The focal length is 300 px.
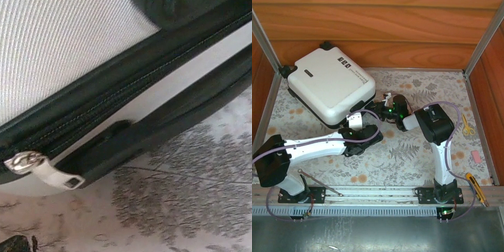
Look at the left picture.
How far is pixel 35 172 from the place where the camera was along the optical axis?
139mm

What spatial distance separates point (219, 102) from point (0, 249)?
152 mm

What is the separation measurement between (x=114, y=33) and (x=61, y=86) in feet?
0.09

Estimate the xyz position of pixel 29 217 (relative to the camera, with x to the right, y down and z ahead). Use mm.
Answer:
(-70, 67, 232)

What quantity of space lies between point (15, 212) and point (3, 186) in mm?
84

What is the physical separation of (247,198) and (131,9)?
0.533ft

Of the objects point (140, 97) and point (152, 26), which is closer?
point (152, 26)

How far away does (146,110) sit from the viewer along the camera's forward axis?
168 mm

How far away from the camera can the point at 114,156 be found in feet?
0.55

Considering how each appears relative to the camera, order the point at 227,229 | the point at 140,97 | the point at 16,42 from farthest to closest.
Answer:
the point at 227,229, the point at 140,97, the point at 16,42

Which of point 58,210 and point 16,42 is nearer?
point 16,42

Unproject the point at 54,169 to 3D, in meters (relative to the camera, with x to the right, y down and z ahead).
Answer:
(-0.032, 0.020, 0.146)

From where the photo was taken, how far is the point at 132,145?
17.1 centimetres

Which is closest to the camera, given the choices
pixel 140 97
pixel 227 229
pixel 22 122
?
pixel 22 122

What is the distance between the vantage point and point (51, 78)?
11.6 cm

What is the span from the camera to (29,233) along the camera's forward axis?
8.91 inches

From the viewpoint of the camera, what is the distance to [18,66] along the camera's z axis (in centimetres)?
10.4

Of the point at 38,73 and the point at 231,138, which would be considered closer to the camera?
the point at 38,73

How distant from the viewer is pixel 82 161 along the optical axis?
16.4 cm

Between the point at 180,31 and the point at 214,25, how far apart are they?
2.1 cm

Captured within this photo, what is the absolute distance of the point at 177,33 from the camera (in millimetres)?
131

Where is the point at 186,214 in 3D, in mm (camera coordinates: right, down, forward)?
(44, 64, 213)
